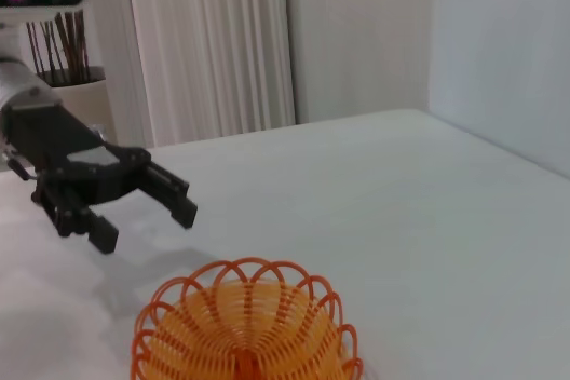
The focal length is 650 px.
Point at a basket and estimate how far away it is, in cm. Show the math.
Pixel: (245, 372)
Endpoints: (131, 368), (362, 368)
Span in pixels = 362 - 131 = 231 px
True span: about 13.2 cm
Distance = focal length * true span / span in pixels = 650 * 13.2 / 231 = 37.1 cm
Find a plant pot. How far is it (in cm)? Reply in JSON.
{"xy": [86, 100], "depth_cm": 212.0}
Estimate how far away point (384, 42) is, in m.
1.081
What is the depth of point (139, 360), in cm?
38.3
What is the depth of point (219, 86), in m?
1.549
